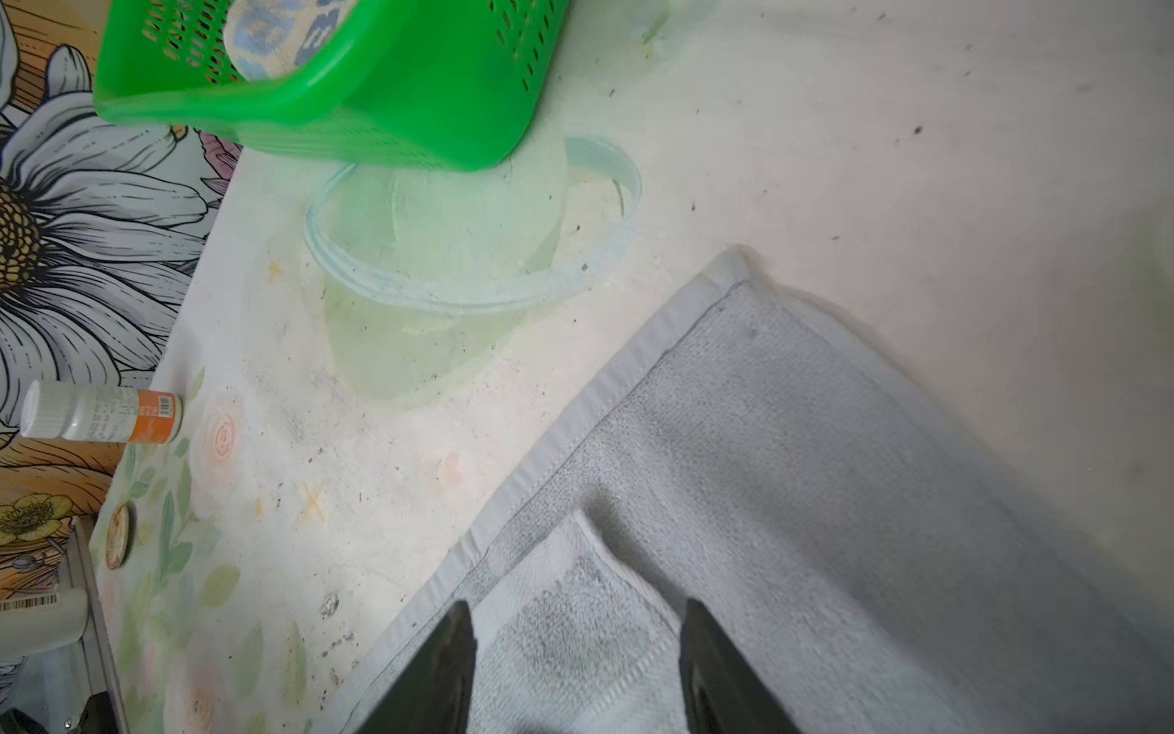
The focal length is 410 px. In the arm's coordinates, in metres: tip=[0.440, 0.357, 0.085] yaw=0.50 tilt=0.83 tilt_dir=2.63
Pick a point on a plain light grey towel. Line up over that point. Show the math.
Plain light grey towel: pixel (772, 478)
Going straight down, the gripper lands at: (660, 569)
Error right in the image ≈ 0.040 m
Error up in the image ≈ 0.030 m
Image right, in the arm's axes = (cos(yaw), sin(yaw)) = (cos(0.50), sin(0.50)) = (0.878, 0.479)
Image up, in the arm's axes = (-sin(yaw), cos(yaw)) = (-0.479, 0.878)
Move = error right × image right + error up × image up = 0.040 × (0.878, 0.479) + 0.030 × (-0.479, 0.878) = (0.021, 0.045) m
New position = tip + move = (0.440, 0.357) + (0.021, 0.045) = (0.461, 0.402) m
Distance to move = √(0.021² + 0.045²) = 0.050 m
Already lined up (within 0.02 m)? 0.050 ≥ 0.02, so no
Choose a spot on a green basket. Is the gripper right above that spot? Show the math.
Green basket: pixel (417, 90)
Going straight down, the gripper lands at: (660, 569)
Error right in the image ≈ -0.069 m
Error up in the image ≈ 0.171 m
Image right, in the arm's axes = (cos(yaw), sin(yaw)) = (cos(0.50), sin(0.50)) = (0.878, 0.479)
Image up, in the arm's axes = (-sin(yaw), cos(yaw)) = (-0.479, 0.878)
Move = error right × image right + error up × image up = -0.069 × (0.878, 0.479) + 0.171 × (-0.479, 0.878) = (-0.142, 0.117) m
New position = tip + move = (0.440, 0.357) + (-0.142, 0.117) = (0.298, 0.474) m
Distance to move = √((-0.142)² + 0.117²) = 0.184 m
Lined up (within 0.02 m)? 0.184 ≥ 0.02, so no
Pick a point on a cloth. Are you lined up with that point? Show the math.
Cloth: pixel (275, 32)
Going straight down, the gripper lands at: (660, 569)
Error right in the image ≈ -0.232 m
Error up in the image ≈ 0.307 m
Image right, in the arm's axes = (cos(yaw), sin(yaw)) = (cos(0.50), sin(0.50)) = (0.878, 0.479)
Image up, in the arm's axes = (-sin(yaw), cos(yaw)) = (-0.479, 0.878)
Move = error right × image right + error up × image up = -0.232 × (0.878, 0.479) + 0.307 × (-0.479, 0.878) = (-0.351, 0.158) m
New position = tip + move = (0.440, 0.357) + (-0.351, 0.158) = (0.089, 0.515) m
Distance to move = √((-0.351)² + 0.158²) = 0.385 m
Lined up (within 0.02 m)? 0.385 ≥ 0.02, so no
